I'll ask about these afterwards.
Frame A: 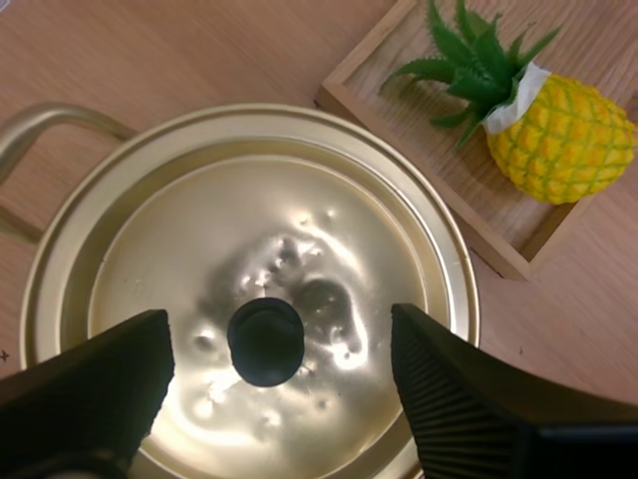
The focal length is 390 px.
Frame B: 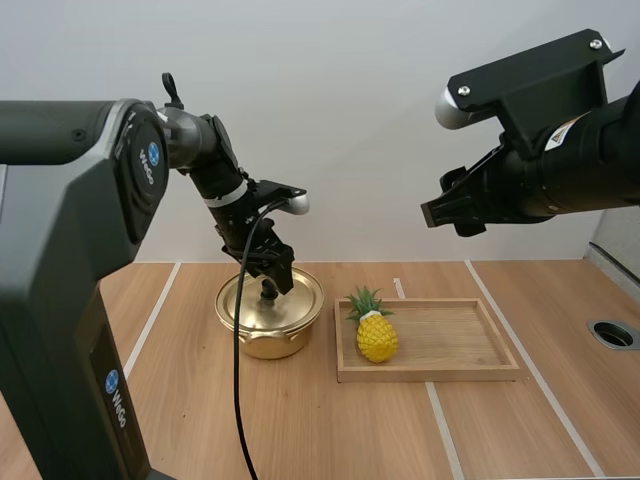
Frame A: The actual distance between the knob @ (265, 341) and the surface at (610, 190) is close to 25.3 cm.
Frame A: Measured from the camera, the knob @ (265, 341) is 11.9 cm away.
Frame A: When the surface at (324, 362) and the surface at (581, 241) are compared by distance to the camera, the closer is the surface at (324, 362).
